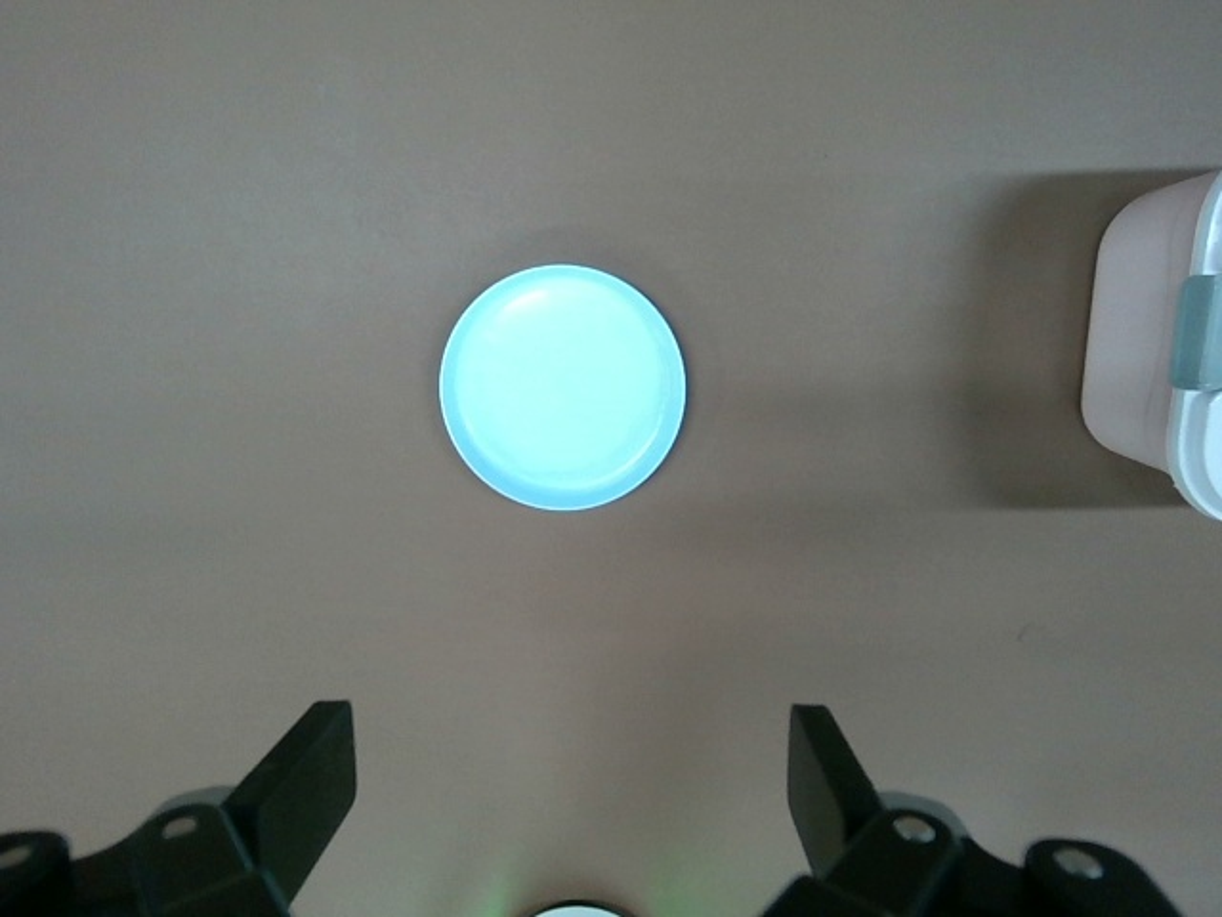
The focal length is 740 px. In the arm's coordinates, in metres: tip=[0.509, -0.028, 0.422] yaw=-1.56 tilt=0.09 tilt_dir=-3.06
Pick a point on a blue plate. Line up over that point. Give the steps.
Blue plate: pixel (562, 386)
Where the gripper would land: (600, 450)
Gap right in the picture ≈ -0.028 m
Gap up in the picture ≈ 0.050 m
Picture right, in the arm's axes = (cos(yaw), sin(yaw)) = (cos(-1.56), sin(-1.56)) = (0.011, -1.000)
Picture up, in the arm's axes = (-sin(yaw), cos(yaw)) = (1.000, 0.011)
Move = gap right · picture right + gap up · picture up = -0.028 · (0.011, -1.000) + 0.050 · (1.000, 0.011) = (0.050, 0.029) m
Target = tip + move = (0.509, -0.028) + (0.050, 0.029) = (0.559, 0.001) m
Length of the move = √(0.050² + 0.029²) = 0.058 m
Already lined up (within 0.02 m)? 0.058 ≥ 0.02, so no
